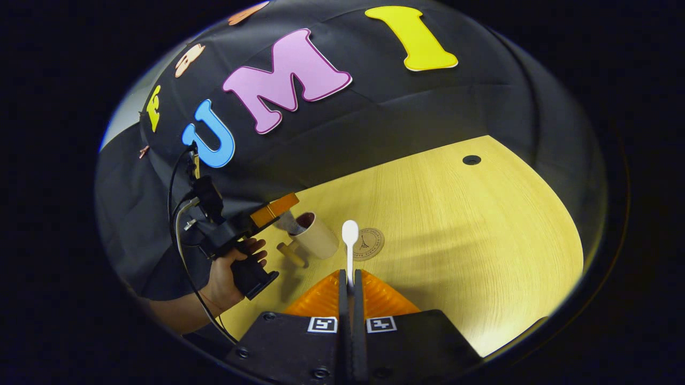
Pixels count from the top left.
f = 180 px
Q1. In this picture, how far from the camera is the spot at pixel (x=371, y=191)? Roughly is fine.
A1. 485 mm

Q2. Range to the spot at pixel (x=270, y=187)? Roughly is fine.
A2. 732 mm

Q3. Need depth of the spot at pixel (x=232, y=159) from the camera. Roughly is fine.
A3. 598 mm

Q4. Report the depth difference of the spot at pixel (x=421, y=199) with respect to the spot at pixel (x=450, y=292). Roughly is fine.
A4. 188 mm

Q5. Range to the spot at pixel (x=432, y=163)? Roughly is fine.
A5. 436 mm

